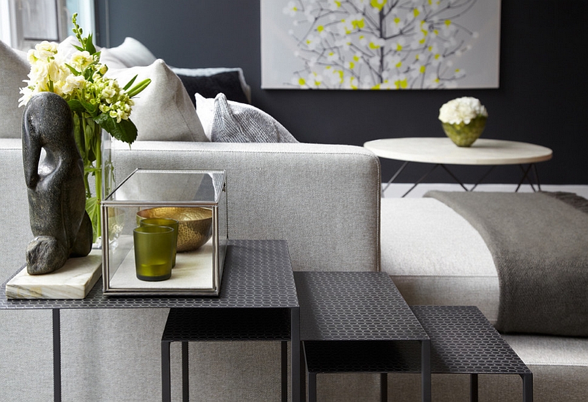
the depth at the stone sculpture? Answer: about 1.97 metres
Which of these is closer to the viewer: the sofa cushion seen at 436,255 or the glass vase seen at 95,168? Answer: the glass vase
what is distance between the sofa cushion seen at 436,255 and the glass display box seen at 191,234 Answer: about 0.87 metres
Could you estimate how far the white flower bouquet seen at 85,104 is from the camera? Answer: about 2.07 metres
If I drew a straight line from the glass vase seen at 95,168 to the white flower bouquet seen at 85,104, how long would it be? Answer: about 0.15 metres
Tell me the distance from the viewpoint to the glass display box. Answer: about 1.96 metres
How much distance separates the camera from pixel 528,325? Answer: about 2.52 metres
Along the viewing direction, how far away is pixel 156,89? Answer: about 2.41 metres
